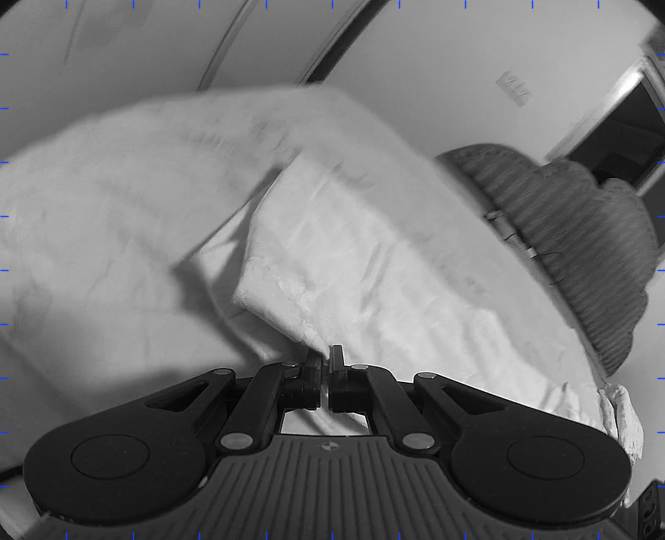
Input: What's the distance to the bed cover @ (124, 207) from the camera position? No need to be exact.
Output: Estimated at 153 mm.
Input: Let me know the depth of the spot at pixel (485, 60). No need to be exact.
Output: The depth is 1099 mm.
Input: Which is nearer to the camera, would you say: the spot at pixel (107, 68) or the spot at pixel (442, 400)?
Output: Pretty sure it's the spot at pixel (442, 400).
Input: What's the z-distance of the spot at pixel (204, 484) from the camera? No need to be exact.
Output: Close to 47 mm.
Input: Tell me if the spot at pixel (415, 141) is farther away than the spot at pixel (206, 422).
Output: Yes.
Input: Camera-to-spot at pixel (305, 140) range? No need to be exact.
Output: Maybe 326 mm.
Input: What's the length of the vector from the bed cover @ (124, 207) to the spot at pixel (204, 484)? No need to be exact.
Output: Looks like 166 mm.
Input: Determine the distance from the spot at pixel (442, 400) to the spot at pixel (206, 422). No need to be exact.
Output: About 63 mm apart.
